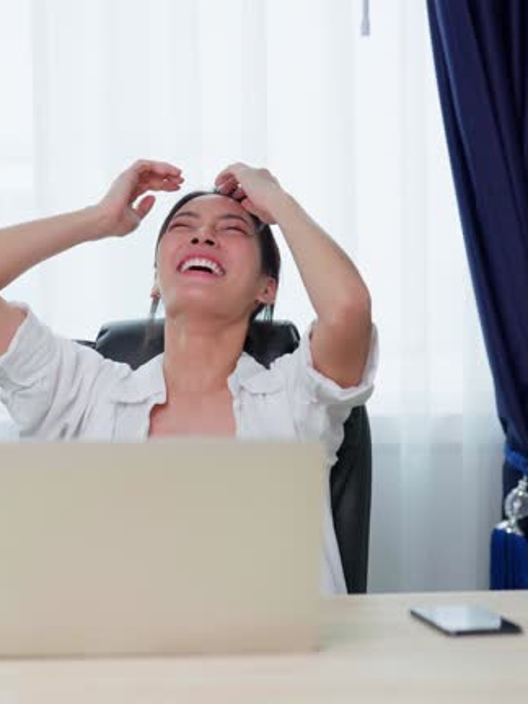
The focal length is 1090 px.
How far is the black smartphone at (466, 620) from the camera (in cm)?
99.8
